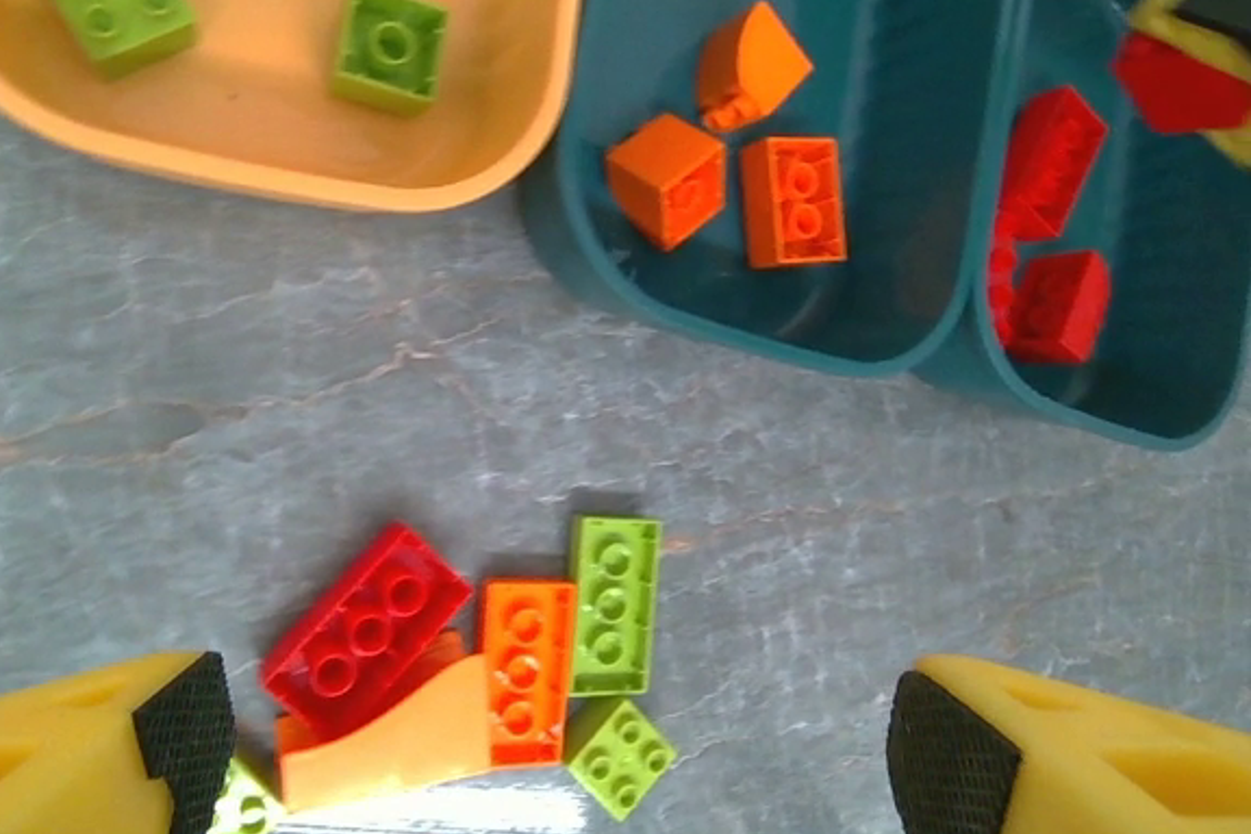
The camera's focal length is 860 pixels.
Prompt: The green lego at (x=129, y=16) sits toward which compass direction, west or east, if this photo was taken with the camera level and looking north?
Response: west

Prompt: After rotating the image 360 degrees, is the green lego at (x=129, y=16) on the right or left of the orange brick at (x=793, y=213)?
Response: left

